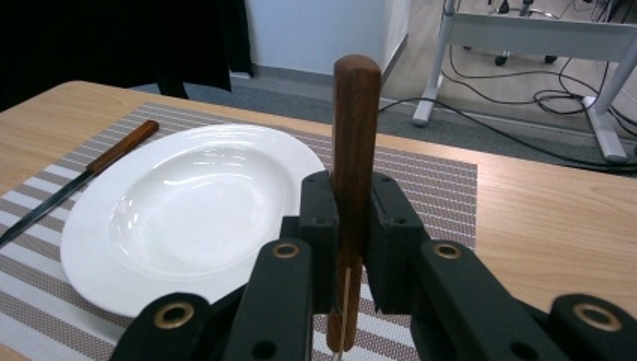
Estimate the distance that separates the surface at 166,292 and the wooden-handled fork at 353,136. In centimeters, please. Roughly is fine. around 19 centimeters
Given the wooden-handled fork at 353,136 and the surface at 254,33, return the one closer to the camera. the wooden-handled fork at 353,136
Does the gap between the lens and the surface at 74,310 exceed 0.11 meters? yep
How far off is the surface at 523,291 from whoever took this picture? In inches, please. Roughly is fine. around 9 inches
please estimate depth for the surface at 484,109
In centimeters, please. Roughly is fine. around 167 centimeters
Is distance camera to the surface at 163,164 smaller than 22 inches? yep
